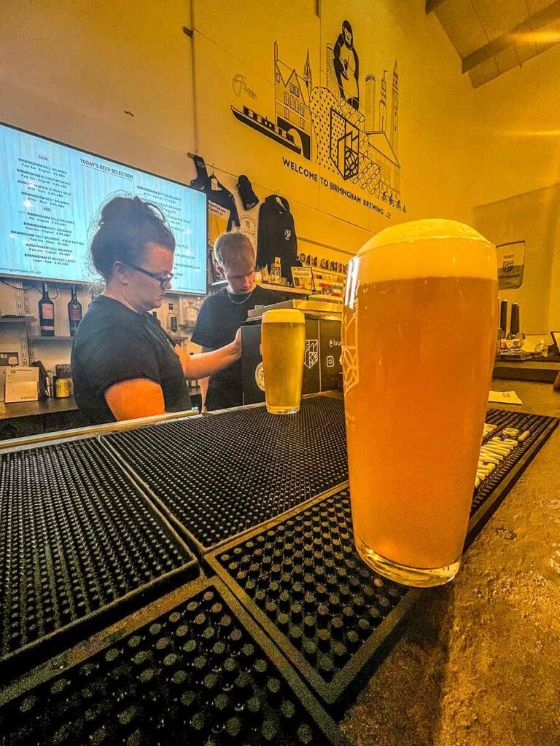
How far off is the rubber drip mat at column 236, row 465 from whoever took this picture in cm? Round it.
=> 42 centimetres
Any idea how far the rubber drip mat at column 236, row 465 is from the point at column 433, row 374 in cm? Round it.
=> 24 centimetres
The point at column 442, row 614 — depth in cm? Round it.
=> 28 centimetres
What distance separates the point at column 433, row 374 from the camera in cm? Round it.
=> 29 centimetres
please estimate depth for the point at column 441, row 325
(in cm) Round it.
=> 28 centimetres
